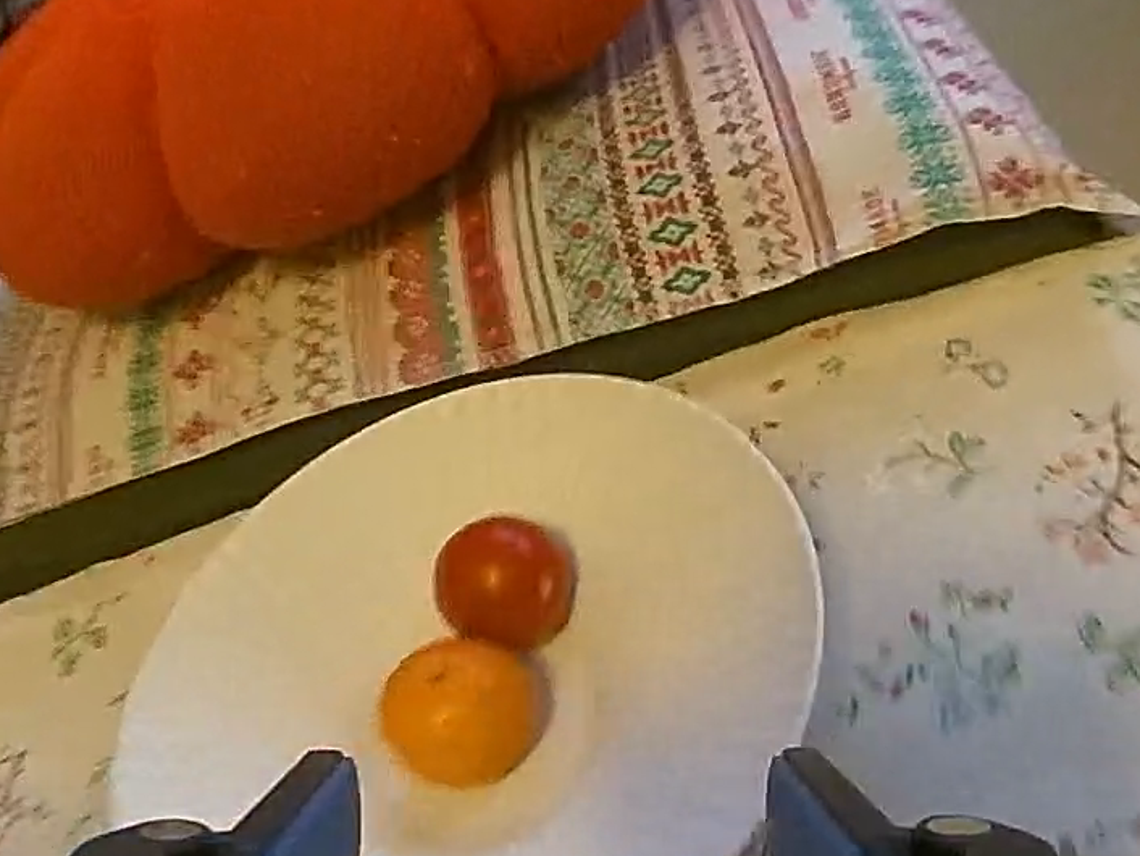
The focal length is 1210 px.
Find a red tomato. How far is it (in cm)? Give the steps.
Pixel: (504, 582)
Endpoints: (437, 560), (573, 601)
Size in the image = √((573 − 437)² + (601 − 560)²) = 142 px
Physical size ≈ 4.1 cm
Distance from the camera = focal length × physical size ÷ size in the image = 1210 × 4.1 ÷ 142 = 34.9 cm
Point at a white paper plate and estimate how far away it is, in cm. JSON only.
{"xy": [664, 530], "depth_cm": 33.7}
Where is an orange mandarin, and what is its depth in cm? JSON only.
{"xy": [459, 711], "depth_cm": 31.3}
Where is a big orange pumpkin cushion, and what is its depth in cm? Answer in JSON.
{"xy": [310, 46], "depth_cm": 37.5}
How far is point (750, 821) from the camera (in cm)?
25.4
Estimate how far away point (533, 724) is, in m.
0.32
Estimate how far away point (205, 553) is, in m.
0.43
